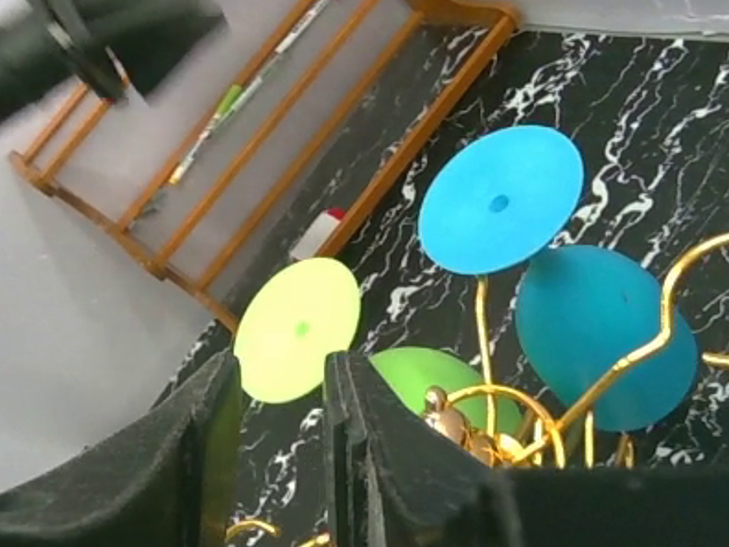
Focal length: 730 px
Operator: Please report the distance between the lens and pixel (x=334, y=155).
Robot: roughly 93.2 centimeters
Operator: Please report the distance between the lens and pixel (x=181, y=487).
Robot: roughly 8.7 centimeters
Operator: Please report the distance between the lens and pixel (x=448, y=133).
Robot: roughly 82.8 centimeters
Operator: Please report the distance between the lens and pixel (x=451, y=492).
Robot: roughly 7.7 centimeters
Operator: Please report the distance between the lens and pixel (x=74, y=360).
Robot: roughly 87.1 centimeters
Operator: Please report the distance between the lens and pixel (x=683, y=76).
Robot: roughly 67.8 centimeters
